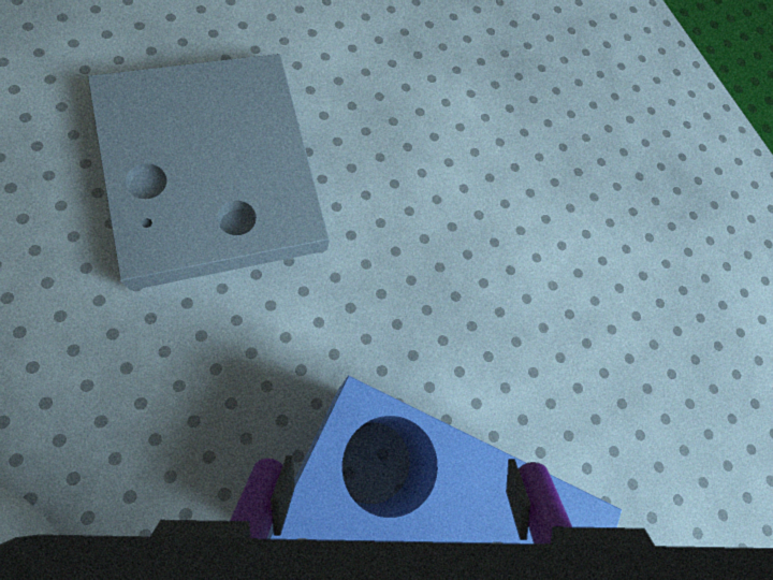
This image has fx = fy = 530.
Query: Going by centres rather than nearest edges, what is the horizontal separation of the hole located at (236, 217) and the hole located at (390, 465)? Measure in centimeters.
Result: About 14 cm.
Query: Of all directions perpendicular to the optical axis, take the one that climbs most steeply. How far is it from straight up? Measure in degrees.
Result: About 71°.
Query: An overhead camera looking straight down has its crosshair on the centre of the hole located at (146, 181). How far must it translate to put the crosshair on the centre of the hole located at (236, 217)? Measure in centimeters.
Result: About 5 cm.
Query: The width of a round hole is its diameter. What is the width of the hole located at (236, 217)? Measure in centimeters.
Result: About 2 cm.
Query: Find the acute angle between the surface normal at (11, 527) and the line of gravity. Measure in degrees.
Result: About 84°.
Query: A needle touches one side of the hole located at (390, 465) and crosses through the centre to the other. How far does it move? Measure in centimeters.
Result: About 4 cm.
